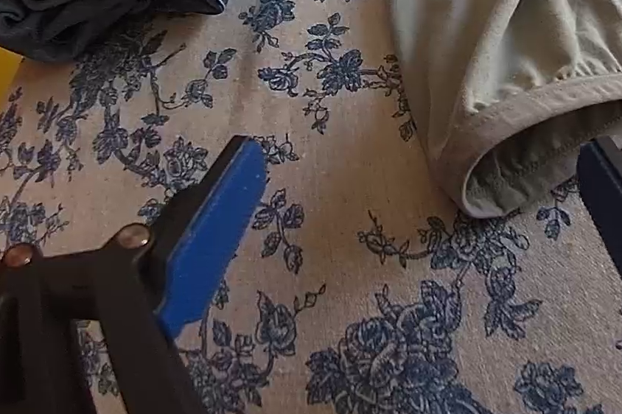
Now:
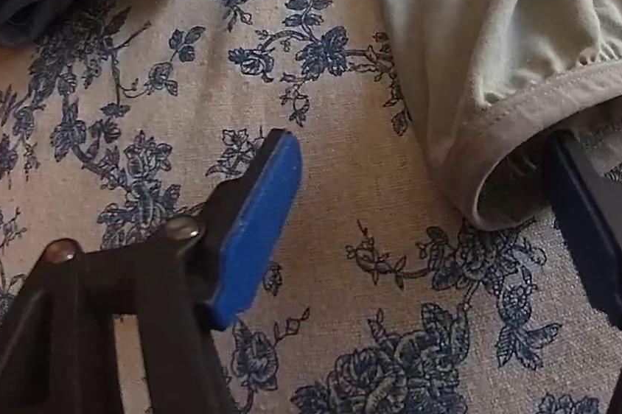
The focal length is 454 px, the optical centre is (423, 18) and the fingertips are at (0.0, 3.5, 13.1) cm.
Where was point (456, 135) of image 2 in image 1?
[449, 137]
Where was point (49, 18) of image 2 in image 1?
[90, 38]
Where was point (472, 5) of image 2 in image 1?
[468, 30]
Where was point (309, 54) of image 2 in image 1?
[328, 73]
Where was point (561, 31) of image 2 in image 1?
[544, 52]
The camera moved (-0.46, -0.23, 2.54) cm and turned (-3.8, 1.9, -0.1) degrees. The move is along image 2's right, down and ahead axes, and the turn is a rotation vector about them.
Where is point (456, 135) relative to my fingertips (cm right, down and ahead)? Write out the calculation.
Match in image 1: (449, 137)
Lens distortion: small
With the camera's turn undone = (449, 137) rotated by (3.8, -1.9, 0.1) degrees = (433, 105)
Parallax in y = 105 - 135 = -30 px
Pixels from centre = 105 - 18 = 87 px
Depth = (focal length × move down - pixels from centre × move ahead) / parallax = (454 × (-0.23) - 87 × 2.54) / (-30) = (-104.42 - 220.98) / (-30) = -325.4 / (-30) = 10.8 cm
Right of the camera = (x - centre x) × depth / focal length = (456 - 423) × 10.8 / 454 = 0.8 cm
Down from the camera = (y - centre y) × depth / focal length = (135 - 18) × 10.8 / 454 = 2.8 cm
From the fingertips = (right, down, depth) - fingertips = (0.8, 2.8, 10.8) - (0.0, 3.5, 13.1) = (0.8, -0.7, -2.3) cm
Between the fingers? maybe
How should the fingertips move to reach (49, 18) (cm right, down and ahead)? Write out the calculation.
Match in image 1: (90, 38)
Lens distortion: too large to triangulate
Estimated depth ≈ 15.9 cm
Right of the camera ≈ -17.6 cm
Down from the camera ≈ 0.0 cm
From the fingertips = (right, down, depth) - fingertips = (-17.6, 0.0, 15.9) - (0.0, 3.5, 13.1) = (-17.6, -3.5, 2.8) cm
Between the fingers? no
